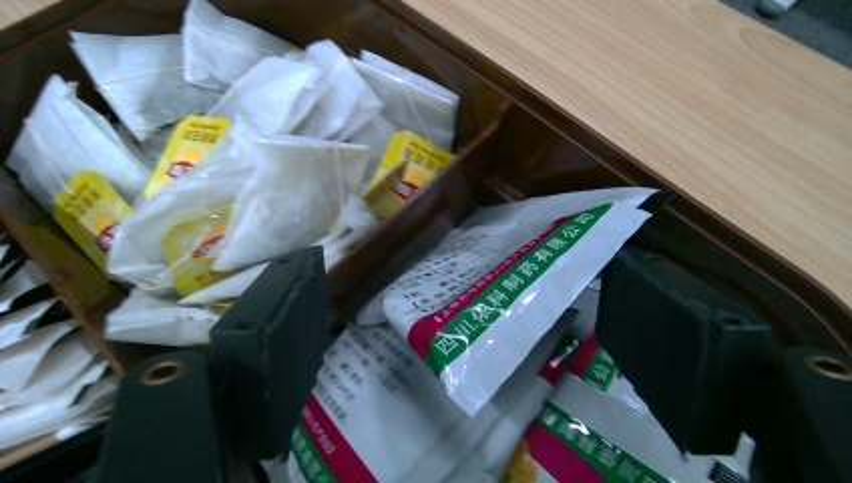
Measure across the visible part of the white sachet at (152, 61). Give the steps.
Real span ≈ 3.4 cm
Edges: (103, 94), (181, 43)
Span in pixels = √((181 - 103)² + (94 - 43)²) = 93 px
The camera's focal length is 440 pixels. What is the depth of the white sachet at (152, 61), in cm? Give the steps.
Depth = focal length · real span / span in pixels = 440 · 3.4 / 93 = 16.1 cm
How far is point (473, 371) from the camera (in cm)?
9.1
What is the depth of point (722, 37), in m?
0.227
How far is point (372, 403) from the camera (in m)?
0.113
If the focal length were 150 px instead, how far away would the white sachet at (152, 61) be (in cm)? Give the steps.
Depth = focal length · real span / span in pixels = 150 · 3.4 / 93 = 5.5 cm
